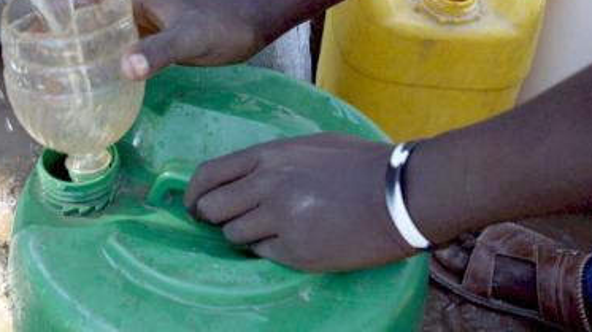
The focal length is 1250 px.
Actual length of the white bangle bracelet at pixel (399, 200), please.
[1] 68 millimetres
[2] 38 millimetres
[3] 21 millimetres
1
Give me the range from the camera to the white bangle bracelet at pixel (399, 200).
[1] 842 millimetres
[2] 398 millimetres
1
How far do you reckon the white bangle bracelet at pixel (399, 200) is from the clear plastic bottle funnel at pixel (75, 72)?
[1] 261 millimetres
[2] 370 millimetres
1
